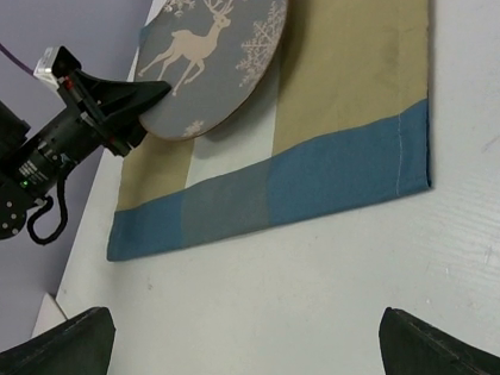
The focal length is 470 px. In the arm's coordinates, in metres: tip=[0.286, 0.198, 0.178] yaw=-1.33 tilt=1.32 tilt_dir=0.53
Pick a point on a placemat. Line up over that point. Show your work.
Placemat: at (327, 138)
Going straight down, the gripper lands at: (481, 356)
Offset right in the picture ≈ -0.087 m
Offset up in the picture ≈ 0.177 m
Picture right, in the arm's axes = (cos(yaw), sin(yaw)) = (cos(-1.33), sin(-1.33)) = (0.238, -0.971)
Picture up, in the arm's axes = (-sin(yaw), cos(yaw)) = (0.971, 0.238)
Move = offset right × picture right + offset up × picture up = -0.087 × (0.238, -0.971) + 0.177 × (0.971, 0.238) = (0.151, 0.127) m
Target = tip + move = (0.286, 0.198) + (0.151, 0.127) = (0.437, 0.325) m
Distance to move = √(0.151² + 0.127²) = 0.197 m
Lined up already (within 0.02 m)? 0.197 ≥ 0.02, so no
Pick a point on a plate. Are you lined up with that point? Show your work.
Plate: at (212, 42)
Going straight down, the gripper lands at: (481, 356)
Offset right in the picture ≈ -0.212 m
Offset up in the picture ≈ 0.348 m
Picture right, in the arm's axes = (cos(yaw), sin(yaw)) = (cos(-1.33), sin(-1.33)) = (0.238, -0.971)
Picture up, in the arm's axes = (-sin(yaw), cos(yaw)) = (0.971, 0.238)
Move = offset right × picture right + offset up × picture up = -0.212 × (0.238, -0.971) + 0.348 × (0.971, 0.238) = (0.287, 0.289) m
Target = tip + move = (0.286, 0.198) + (0.287, 0.289) = (0.573, 0.487) m
Distance to move = √(0.287² + 0.289²) = 0.407 m
Lined up (within 0.02 m)? 0.407 ≥ 0.02, so no
